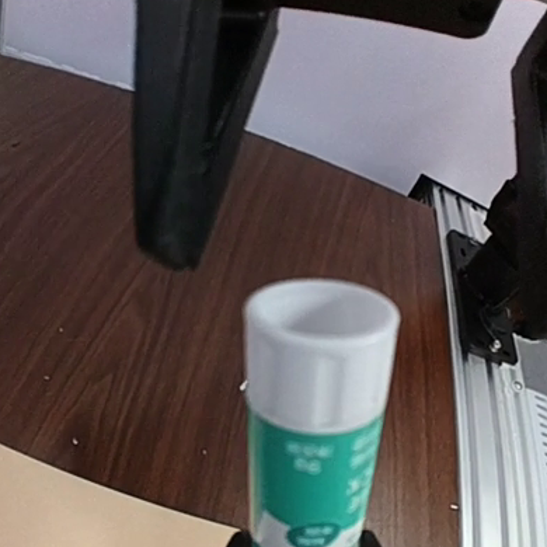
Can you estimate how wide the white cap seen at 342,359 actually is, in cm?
2 centimetres.
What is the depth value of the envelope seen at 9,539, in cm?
21 centimetres.
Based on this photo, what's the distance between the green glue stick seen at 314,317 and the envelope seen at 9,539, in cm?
25 centimetres.
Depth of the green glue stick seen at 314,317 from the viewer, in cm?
6 centimetres.
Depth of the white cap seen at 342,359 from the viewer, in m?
0.05 metres.
